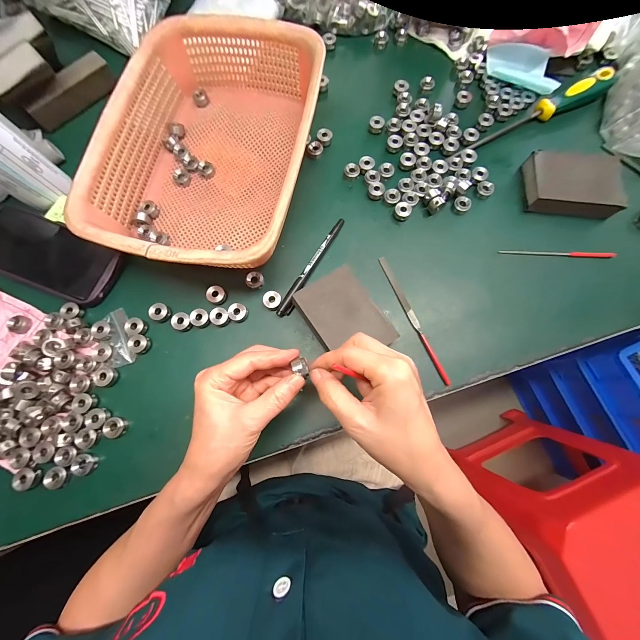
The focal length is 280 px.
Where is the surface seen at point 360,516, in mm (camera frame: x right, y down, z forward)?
(39, 187, 265)

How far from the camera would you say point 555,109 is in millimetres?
359

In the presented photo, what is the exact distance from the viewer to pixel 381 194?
0.34 meters

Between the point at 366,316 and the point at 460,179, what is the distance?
0.21m

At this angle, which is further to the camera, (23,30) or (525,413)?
(525,413)

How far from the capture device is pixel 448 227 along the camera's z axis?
13.50 inches

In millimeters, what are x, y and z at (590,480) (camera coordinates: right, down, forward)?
(565, 334, 580)

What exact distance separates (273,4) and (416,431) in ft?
1.91

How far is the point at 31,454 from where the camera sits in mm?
269

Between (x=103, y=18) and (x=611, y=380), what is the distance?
1.17 meters

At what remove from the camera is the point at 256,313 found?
1.030 ft

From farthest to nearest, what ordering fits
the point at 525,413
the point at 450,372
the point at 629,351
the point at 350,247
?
the point at 525,413 > the point at 629,351 > the point at 350,247 > the point at 450,372

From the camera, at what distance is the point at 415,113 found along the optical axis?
1.201 feet

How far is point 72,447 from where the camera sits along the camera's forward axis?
273 mm

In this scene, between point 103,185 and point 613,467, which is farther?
point 613,467

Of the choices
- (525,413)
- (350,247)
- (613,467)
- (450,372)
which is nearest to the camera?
(450,372)

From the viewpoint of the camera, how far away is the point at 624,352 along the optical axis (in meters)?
0.64

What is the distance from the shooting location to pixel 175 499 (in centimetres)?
20.4

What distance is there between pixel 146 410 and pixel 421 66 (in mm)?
608

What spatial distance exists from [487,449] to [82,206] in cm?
104.1

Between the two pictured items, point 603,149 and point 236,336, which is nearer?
point 236,336

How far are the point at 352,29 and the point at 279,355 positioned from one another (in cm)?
49.7

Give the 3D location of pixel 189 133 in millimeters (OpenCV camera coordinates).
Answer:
(-170, -245, 364)
